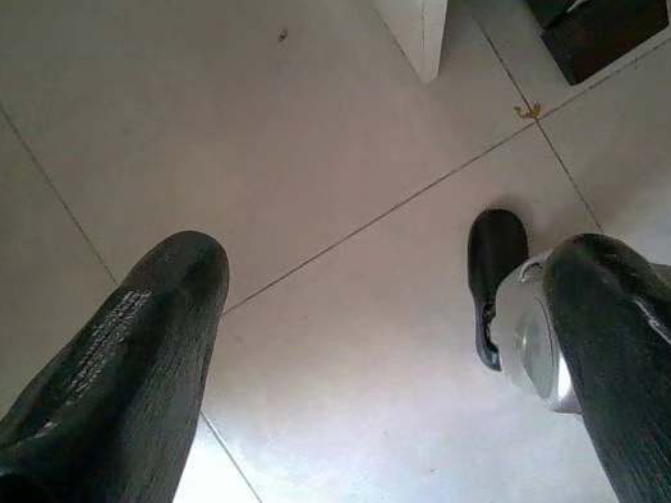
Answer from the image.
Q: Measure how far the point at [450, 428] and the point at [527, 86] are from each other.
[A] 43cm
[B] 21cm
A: [A]
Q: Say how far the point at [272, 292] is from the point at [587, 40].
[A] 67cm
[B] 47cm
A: [B]
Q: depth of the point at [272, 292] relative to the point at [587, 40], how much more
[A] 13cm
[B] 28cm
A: [A]
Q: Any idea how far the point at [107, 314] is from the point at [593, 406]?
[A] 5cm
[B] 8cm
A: [B]
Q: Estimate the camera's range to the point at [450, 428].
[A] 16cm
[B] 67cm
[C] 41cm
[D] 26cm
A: [B]
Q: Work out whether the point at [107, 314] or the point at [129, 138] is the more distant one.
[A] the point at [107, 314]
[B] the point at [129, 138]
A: [B]
